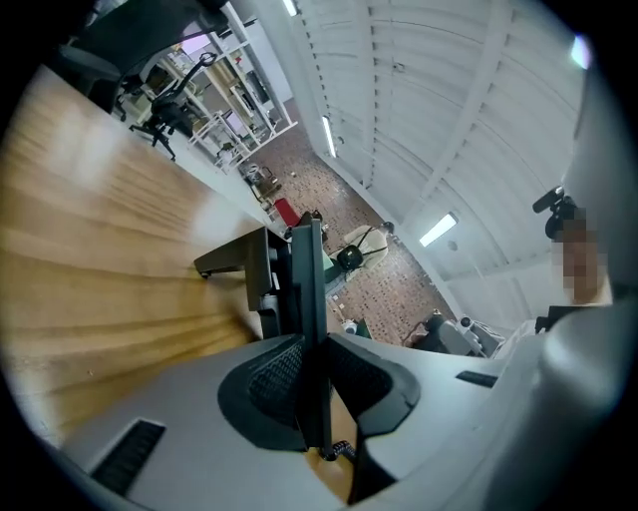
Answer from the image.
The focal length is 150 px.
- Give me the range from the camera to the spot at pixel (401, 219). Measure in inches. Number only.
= 138.5
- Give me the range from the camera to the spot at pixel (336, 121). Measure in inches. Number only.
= 115.7
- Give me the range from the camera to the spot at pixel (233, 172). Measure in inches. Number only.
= 136.2
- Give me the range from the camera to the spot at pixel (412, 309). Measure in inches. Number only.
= 114.1
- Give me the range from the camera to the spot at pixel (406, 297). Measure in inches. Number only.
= 117.7
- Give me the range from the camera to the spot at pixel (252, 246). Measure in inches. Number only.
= 4.3
